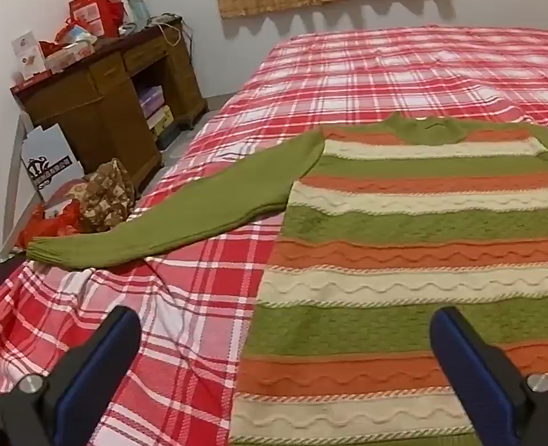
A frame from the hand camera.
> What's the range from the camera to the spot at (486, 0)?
162.1 cm
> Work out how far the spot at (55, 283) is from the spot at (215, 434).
27.3 cm
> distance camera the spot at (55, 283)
36.9 cm
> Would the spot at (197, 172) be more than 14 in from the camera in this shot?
Yep
